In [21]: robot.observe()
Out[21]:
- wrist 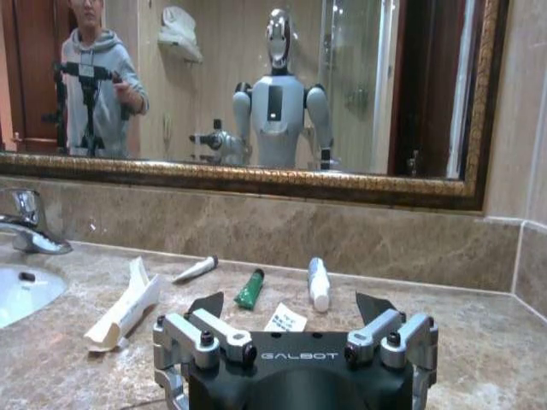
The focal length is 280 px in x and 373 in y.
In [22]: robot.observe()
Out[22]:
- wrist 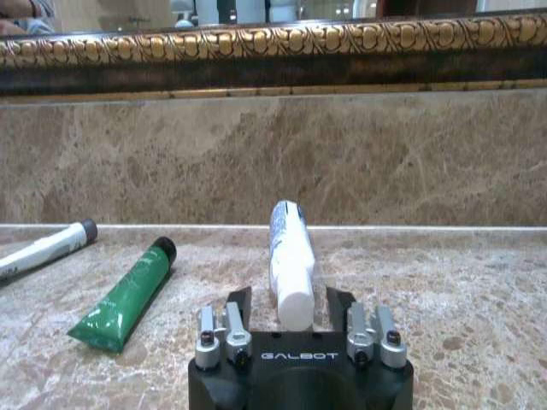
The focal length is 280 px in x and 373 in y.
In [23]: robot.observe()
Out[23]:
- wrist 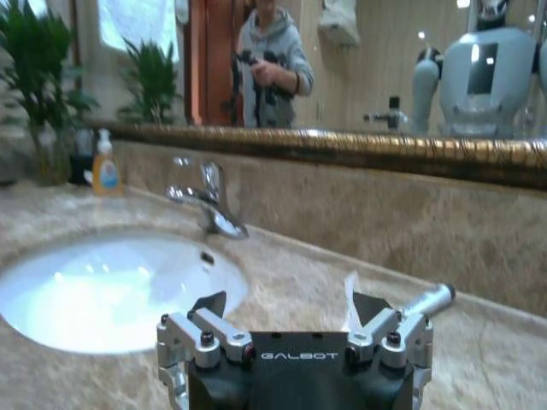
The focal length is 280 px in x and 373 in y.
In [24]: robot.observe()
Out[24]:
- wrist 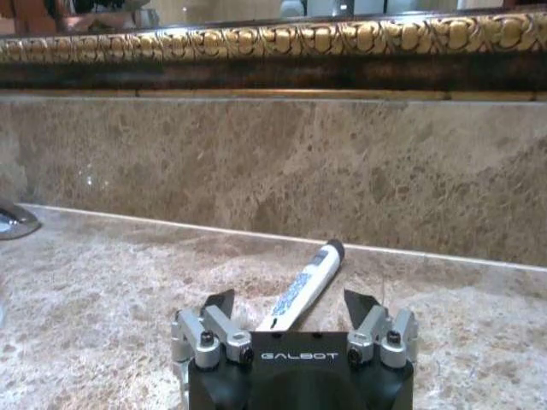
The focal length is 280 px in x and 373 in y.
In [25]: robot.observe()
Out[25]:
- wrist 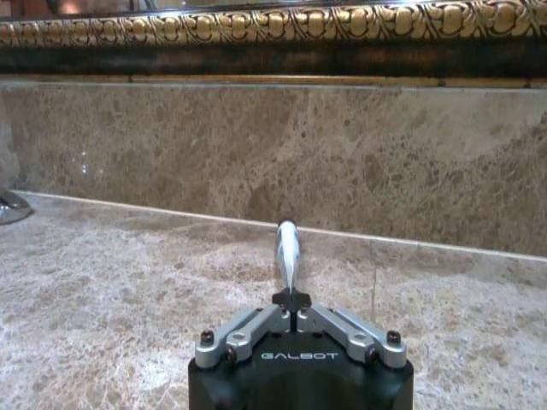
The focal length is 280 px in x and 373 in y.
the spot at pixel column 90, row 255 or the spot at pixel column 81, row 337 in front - The spot at pixel column 81, row 337
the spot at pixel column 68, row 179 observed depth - 15.7in
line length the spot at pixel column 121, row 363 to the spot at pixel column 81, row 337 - 1.7in
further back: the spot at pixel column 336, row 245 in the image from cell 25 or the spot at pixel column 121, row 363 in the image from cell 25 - The spot at pixel column 336, row 245 in the image from cell 25
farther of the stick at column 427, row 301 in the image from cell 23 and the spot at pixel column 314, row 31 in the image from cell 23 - The spot at pixel column 314, row 31 in the image from cell 23
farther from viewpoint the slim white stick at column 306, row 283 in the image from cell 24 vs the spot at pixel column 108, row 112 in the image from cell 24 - The spot at pixel column 108, row 112 in the image from cell 24
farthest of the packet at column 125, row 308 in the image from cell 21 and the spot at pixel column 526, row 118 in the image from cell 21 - The spot at pixel column 526, row 118 in the image from cell 21
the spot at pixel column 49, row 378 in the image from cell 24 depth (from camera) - 7.2in
